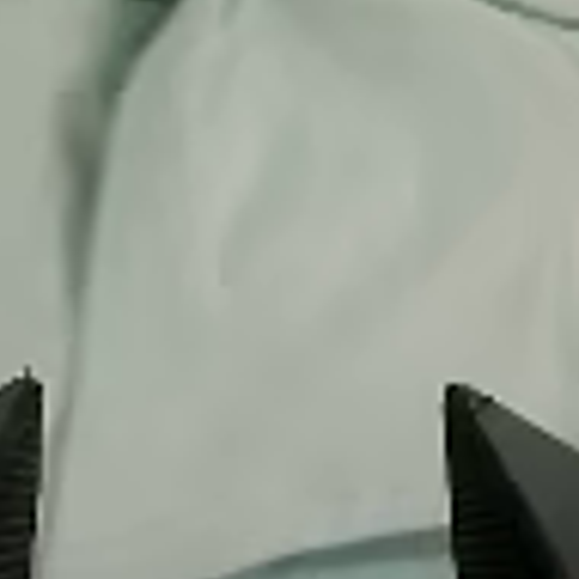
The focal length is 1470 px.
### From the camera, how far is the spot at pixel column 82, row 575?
36.5 cm.

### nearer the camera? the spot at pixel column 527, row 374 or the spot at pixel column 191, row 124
The spot at pixel column 191, row 124 is the nearer one.

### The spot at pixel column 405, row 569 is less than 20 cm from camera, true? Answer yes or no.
No.

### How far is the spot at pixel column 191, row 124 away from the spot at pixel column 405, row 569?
Estimated: 14.6 cm.

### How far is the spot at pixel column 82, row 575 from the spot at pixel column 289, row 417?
Roughly 6.8 cm in a straight line.

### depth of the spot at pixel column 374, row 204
I'd say 39.4 cm.

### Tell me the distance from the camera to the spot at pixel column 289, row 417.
Roughly 39.1 cm.

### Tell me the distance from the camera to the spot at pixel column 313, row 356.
It's about 39.2 cm away.

